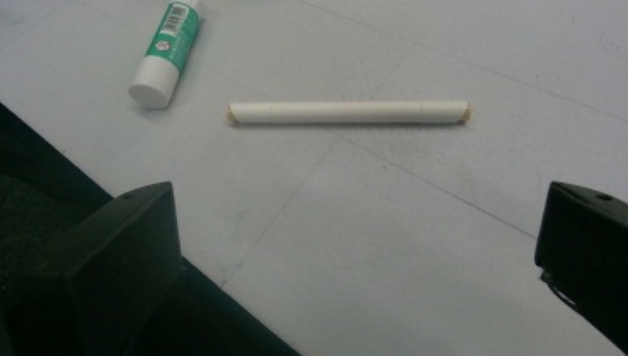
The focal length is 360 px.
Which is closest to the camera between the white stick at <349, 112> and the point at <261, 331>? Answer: the point at <261, 331>
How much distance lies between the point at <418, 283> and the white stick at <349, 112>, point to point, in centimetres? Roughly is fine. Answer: approximately 10 cm
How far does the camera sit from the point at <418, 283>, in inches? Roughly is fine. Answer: approximately 7 in
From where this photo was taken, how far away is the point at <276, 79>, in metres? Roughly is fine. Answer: approximately 0.25 m
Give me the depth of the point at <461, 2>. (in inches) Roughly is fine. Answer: approximately 10 in
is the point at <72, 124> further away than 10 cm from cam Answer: yes
